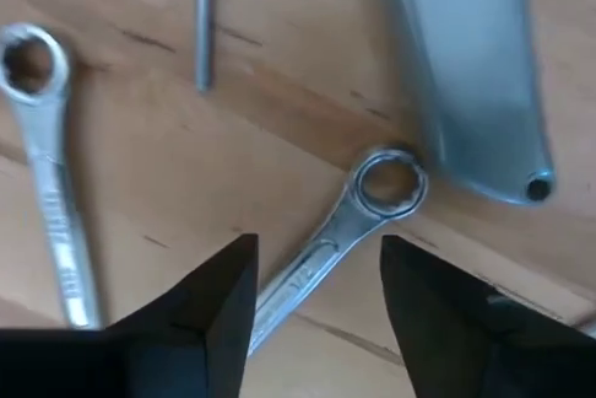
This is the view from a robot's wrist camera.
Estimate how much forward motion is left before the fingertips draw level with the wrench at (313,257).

~0.3 in

